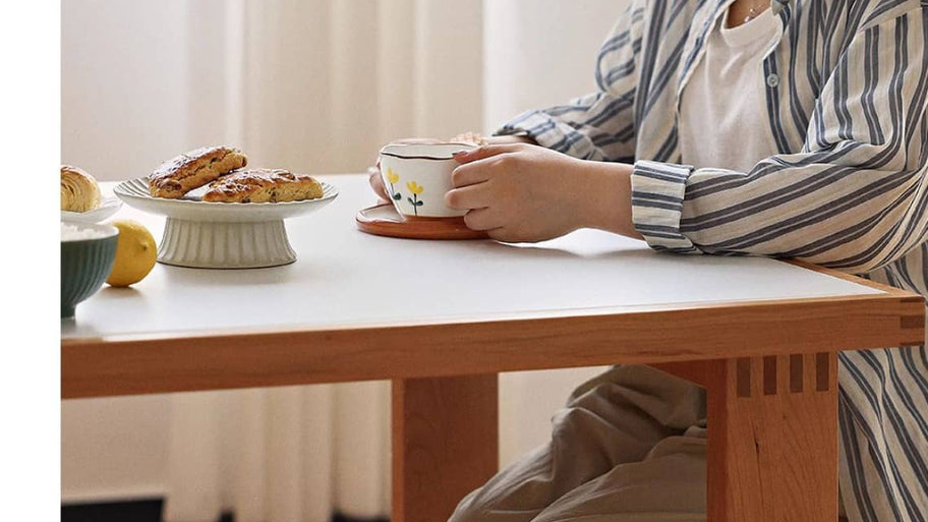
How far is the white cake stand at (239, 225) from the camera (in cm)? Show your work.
Opposite edges: (114, 190), (336, 197)
Real span ≈ 15.7 cm
Span in the image = √((336 − 114)² + (197 − 190)²) = 222 px
Focal length ≈ 3960 px
Distance = focal length × real span / span in the image = 3960 × 15.7 / 222 = 280.1 cm
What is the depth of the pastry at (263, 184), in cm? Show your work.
Opposite edges: (206, 187), (324, 192)
Real span ≈ 8.3 cm
Span in the image = √((324 − 206)² + (192 − 187)²) = 118 px
Distance = focal length × real span / span in the image = 3960 × 8.3 / 118 = 278.5 cm
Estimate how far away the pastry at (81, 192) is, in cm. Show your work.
Opposite edges: (77, 167), (77, 213)
Real span ≈ 3.2 cm
Span in the image = 213 − 167 = 46 px
Distance = focal length × real span / span in the image = 3960 × 3.2 / 46 = 275.5 cm
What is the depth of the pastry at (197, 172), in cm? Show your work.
Opposite edges: (150, 194), (240, 151)
Real span ≈ 7.2 cm
Span in the image = √((240 − 150)² + (194 − 151)²) = 100 px
Distance = focal length × real span / span in the image = 3960 × 7.2 / 100 = 285.1 cm
